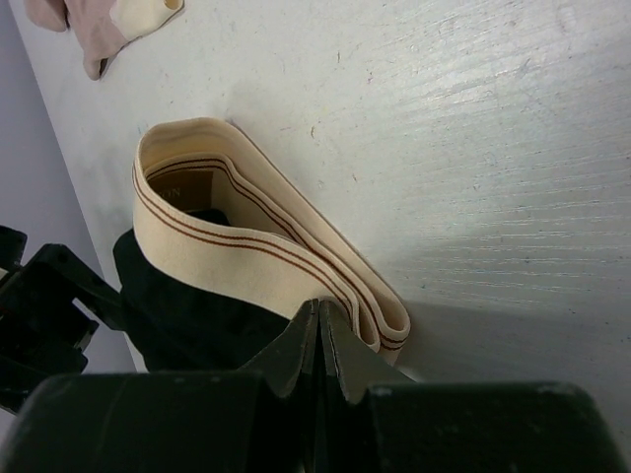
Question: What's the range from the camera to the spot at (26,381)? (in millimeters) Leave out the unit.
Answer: 270

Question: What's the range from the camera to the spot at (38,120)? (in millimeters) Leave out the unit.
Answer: 543

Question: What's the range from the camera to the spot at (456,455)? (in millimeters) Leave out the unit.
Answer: 30

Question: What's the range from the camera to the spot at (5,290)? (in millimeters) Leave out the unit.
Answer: 281

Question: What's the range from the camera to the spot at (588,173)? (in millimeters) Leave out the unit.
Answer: 78

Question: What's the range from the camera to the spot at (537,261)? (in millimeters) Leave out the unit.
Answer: 92

